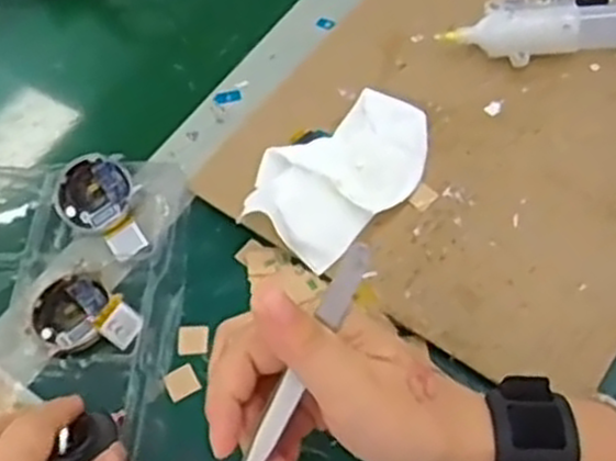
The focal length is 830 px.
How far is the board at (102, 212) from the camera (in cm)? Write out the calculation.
Opposite edges: (58, 180), (149, 244)
True size ≈ 6.3 cm
Size in pixels = sqrt((149 - 58)^2 + (244 - 180)^2) = 111 px
Distance = focal length * true size / size in pixels = 830 * 6.3 / 111 = 47.1 cm
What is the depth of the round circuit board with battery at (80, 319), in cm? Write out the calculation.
Opposite edges: (31, 319), (142, 319)
True size ≈ 5.8 cm
Size in pixels = 142 - 31 = 111 px
Distance = focal length * true size / size in pixels = 830 * 5.8 / 111 = 43.4 cm
